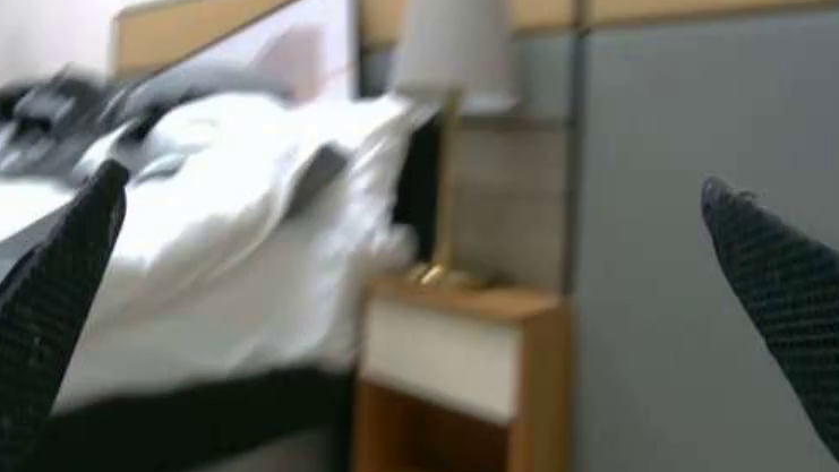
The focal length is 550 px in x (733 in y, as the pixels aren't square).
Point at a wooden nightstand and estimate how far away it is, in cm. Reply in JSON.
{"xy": [463, 384], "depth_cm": 108.8}
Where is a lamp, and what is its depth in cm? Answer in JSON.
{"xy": [456, 52], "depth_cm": 118.9}
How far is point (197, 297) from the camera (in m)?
0.917
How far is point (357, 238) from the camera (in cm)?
124.1
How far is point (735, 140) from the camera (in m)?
1.088
